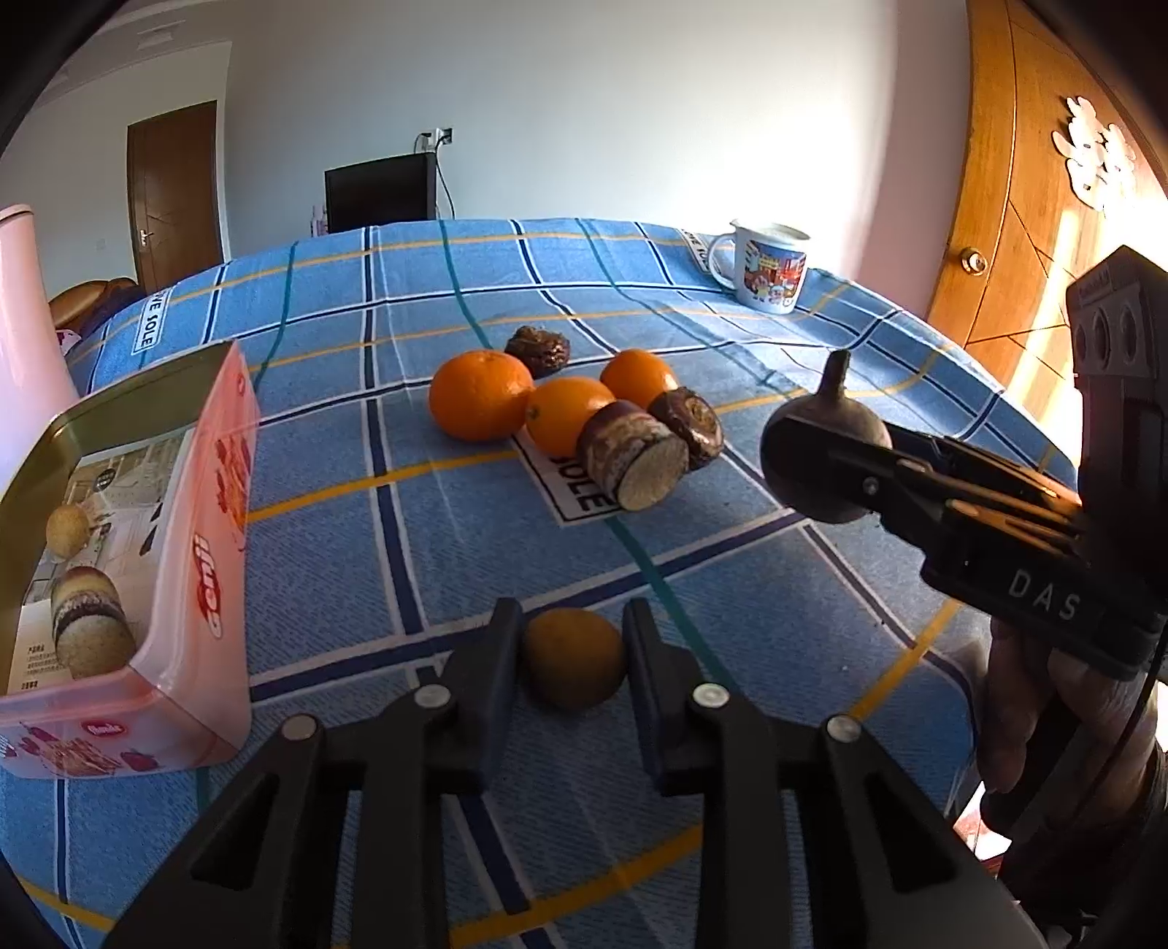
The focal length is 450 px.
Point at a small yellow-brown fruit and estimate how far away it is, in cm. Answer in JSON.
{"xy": [574, 654], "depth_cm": 10.0}
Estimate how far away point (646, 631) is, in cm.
10.2
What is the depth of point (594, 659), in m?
0.100
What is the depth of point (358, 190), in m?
1.374
